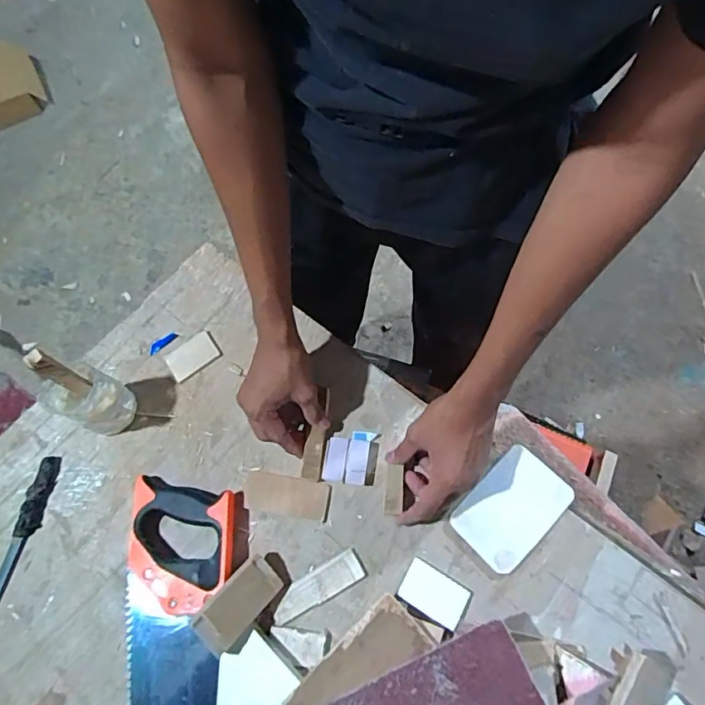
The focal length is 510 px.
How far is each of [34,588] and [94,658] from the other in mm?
106

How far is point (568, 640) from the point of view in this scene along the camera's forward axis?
525mm

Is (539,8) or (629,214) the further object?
(629,214)

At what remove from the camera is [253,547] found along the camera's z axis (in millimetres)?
578

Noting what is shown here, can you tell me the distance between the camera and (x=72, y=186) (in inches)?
65.04

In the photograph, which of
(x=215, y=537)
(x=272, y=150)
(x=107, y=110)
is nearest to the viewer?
(x=272, y=150)

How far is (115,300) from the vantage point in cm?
149.9

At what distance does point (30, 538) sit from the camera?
595mm

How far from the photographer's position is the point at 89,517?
0.604 metres

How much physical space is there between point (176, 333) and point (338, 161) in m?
0.349

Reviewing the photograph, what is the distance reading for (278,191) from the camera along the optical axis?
0.459 meters

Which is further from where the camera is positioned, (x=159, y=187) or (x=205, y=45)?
(x=159, y=187)

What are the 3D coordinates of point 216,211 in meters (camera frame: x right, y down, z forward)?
(-0.442, -0.458, 1.627)

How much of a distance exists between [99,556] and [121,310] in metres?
1.056

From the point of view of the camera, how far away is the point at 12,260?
155.7 cm

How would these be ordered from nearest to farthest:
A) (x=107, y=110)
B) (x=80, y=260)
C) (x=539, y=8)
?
(x=539, y=8)
(x=80, y=260)
(x=107, y=110)

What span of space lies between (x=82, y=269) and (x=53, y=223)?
0.723 ft

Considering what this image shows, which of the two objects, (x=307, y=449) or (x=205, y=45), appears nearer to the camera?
(x=205, y=45)

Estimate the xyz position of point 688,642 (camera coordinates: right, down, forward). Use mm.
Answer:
(334, 287, 526)

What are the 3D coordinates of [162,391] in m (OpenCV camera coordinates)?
(-0.242, 0.049, 0.651)

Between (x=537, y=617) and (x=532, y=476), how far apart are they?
0.140 m

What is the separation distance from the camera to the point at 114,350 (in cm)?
67.5

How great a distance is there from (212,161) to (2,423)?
3.804 feet
